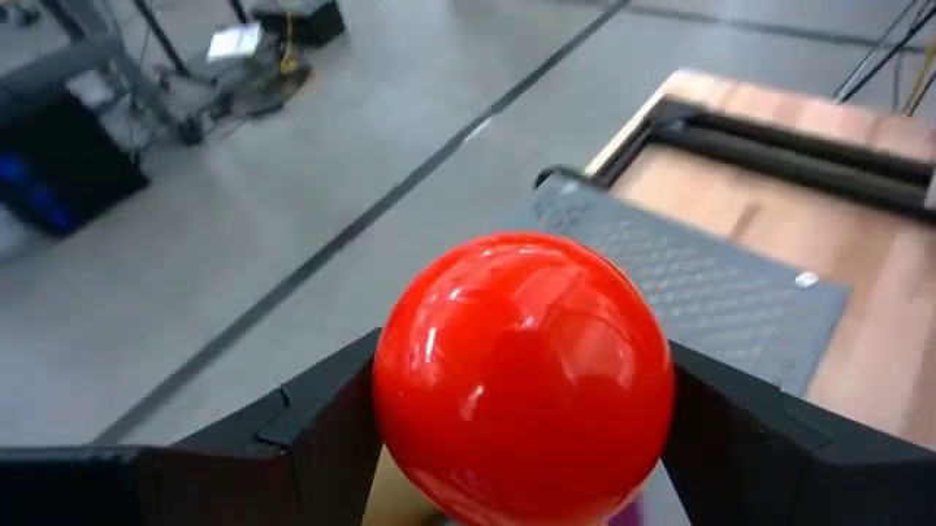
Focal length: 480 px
The red ball seen at (524, 379) appears at a camera distance of 7 centimeters.
